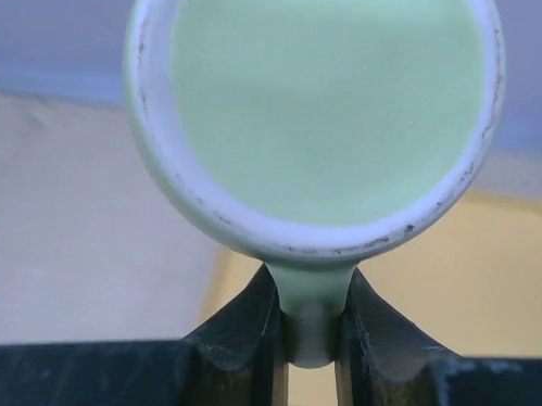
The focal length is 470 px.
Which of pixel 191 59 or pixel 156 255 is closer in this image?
pixel 191 59

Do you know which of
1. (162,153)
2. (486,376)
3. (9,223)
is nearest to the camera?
(486,376)

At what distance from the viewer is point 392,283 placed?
40.4 cm

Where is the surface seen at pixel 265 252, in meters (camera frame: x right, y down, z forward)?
(-0.001, 0.008, 0.080)

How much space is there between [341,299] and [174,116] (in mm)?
50

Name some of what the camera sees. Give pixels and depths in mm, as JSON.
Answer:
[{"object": "green mug", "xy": [315, 80], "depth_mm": 82}, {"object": "yellow mat", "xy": [509, 275], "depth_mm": 394}, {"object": "counter", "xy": [11, 178], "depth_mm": 501}]

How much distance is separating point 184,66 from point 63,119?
19.67 inches

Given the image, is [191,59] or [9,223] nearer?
[191,59]

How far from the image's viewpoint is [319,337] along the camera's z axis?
4.06 inches

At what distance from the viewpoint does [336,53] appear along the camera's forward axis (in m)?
0.08

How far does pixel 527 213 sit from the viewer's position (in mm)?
417

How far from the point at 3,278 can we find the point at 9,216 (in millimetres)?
64

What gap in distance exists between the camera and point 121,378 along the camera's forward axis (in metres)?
0.03

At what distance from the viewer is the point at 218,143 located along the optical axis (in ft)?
0.26

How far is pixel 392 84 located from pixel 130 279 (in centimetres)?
39.5

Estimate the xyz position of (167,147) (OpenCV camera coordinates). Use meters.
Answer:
(-0.016, -0.009, 0.078)

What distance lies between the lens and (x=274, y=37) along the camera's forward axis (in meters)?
0.08

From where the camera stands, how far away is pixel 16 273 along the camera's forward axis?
0.45 metres
